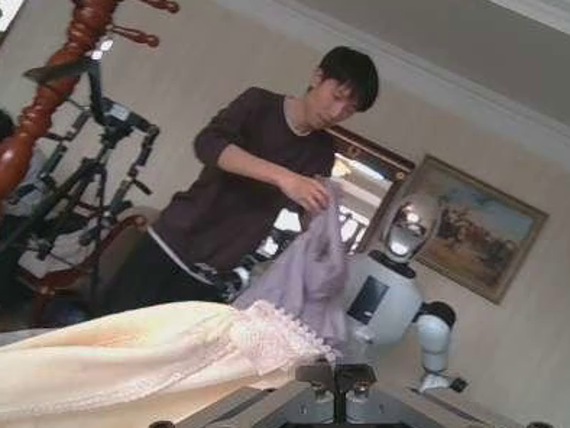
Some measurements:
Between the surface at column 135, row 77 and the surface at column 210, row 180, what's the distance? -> 2.5 m
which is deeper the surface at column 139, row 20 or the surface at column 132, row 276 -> the surface at column 139, row 20
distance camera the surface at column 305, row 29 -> 3.8 m
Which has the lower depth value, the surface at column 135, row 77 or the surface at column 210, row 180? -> the surface at column 210, row 180
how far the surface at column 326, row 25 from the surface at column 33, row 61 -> 2.1 m
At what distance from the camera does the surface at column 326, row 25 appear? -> 3.8 m
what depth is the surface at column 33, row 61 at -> 4.2 m
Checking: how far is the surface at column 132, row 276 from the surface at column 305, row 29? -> 2.5 m
